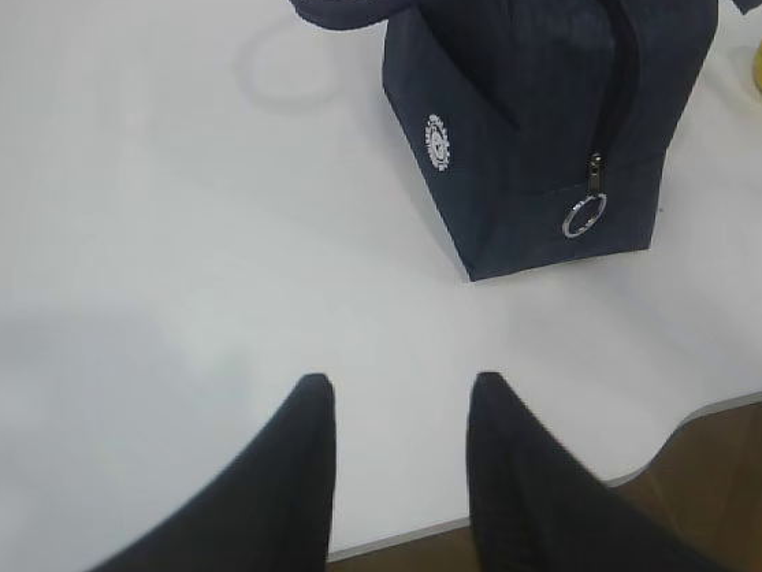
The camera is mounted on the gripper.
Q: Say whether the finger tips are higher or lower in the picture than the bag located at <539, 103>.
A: lower
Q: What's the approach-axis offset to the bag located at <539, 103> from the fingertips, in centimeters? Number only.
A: 21.5
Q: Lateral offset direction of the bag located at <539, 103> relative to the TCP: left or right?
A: right
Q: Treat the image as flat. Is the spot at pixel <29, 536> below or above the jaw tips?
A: below
